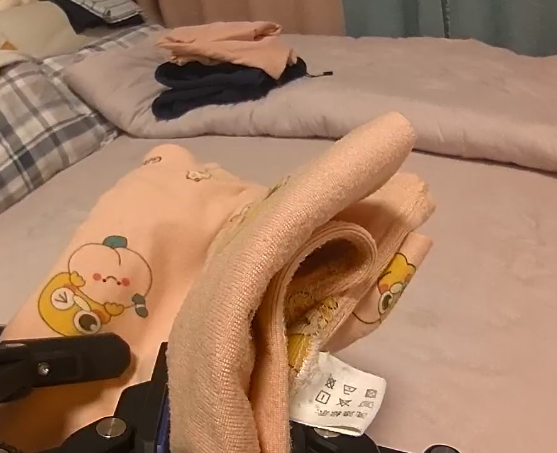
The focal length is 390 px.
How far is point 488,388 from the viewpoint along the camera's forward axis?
221 mm

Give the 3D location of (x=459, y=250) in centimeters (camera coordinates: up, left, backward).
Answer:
(-2.1, -17.7, -34.8)

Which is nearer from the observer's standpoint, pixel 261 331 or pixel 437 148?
pixel 261 331

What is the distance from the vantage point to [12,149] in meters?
0.53

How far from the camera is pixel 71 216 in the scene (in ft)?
1.59

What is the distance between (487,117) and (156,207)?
0.49 metres

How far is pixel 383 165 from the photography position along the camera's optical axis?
0.09 m

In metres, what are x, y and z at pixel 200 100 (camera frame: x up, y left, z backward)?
(0.219, 0.130, -0.638)

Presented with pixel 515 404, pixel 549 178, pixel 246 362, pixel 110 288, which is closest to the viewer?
pixel 246 362

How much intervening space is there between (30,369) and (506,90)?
2.485ft

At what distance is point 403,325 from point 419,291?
0.135 ft

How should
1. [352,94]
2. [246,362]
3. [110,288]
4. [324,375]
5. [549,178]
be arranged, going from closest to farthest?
[246,362] → [324,375] → [110,288] → [549,178] → [352,94]

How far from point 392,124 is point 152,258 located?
0.382 ft

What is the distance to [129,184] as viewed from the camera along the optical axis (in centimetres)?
18.5

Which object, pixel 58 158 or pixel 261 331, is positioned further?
pixel 58 158

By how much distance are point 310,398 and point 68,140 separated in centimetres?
69.4

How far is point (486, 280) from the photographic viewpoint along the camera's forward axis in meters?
0.31

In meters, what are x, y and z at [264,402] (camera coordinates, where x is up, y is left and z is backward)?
(-0.037, 0.002, -0.076)

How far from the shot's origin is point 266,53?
0.61 metres

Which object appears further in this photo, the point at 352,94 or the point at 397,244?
the point at 352,94

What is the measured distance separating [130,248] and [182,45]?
0.53 m

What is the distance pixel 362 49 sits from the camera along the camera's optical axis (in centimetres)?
86.1

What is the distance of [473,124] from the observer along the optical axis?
48.3 centimetres
